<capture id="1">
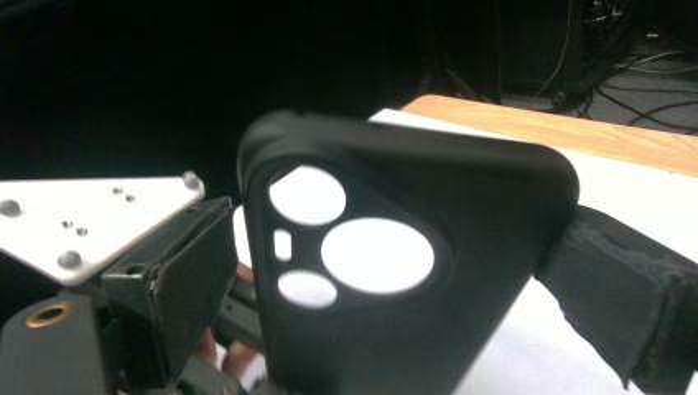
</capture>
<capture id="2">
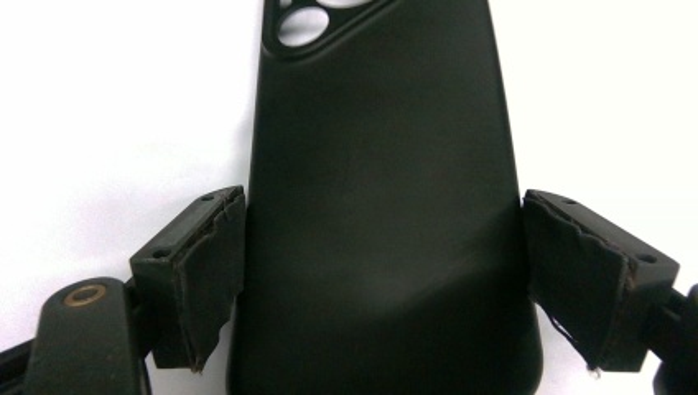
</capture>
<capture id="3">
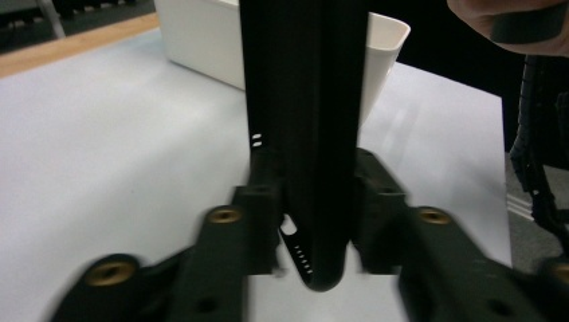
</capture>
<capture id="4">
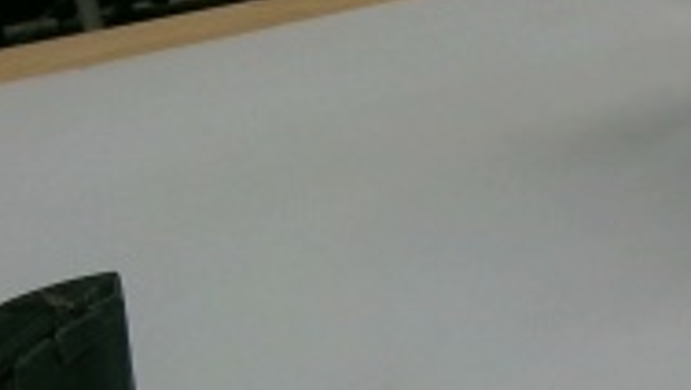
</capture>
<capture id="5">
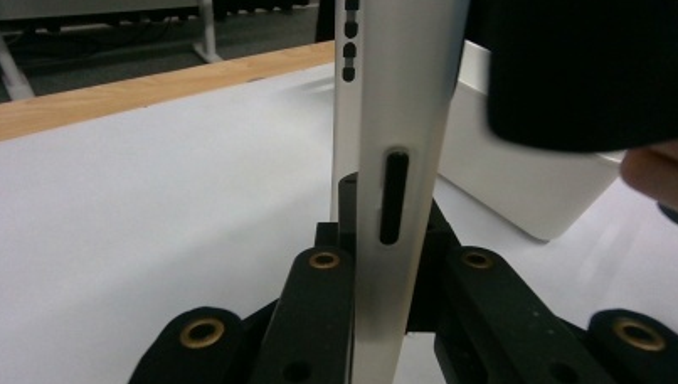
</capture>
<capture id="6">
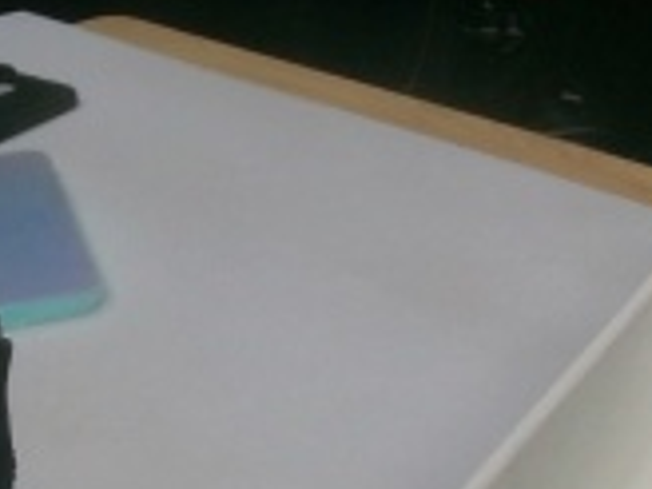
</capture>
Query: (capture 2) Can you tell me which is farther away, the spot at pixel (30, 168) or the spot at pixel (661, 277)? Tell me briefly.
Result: The spot at pixel (30, 168), it's more distant.
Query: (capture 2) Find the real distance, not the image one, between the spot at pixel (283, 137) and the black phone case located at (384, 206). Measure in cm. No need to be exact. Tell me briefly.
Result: Roughly 4 cm in a straight line.
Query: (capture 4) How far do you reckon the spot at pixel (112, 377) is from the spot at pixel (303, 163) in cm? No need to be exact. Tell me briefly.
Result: About 24 cm apart.
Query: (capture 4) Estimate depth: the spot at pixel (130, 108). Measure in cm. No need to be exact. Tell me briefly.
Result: 37 cm from the camera.
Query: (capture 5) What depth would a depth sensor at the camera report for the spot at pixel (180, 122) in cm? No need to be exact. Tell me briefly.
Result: Maybe 35 cm.
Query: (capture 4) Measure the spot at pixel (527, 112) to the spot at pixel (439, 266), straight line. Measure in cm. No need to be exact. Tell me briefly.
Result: It's about 12 cm.
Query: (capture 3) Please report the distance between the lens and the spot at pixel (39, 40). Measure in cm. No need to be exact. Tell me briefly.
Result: That's 160 cm.
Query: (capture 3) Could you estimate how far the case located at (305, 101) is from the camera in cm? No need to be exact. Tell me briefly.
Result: Roughly 7 cm from the viewpoint.
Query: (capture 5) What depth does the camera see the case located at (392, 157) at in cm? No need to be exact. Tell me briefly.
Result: Roughly 6 cm from the viewpoint.
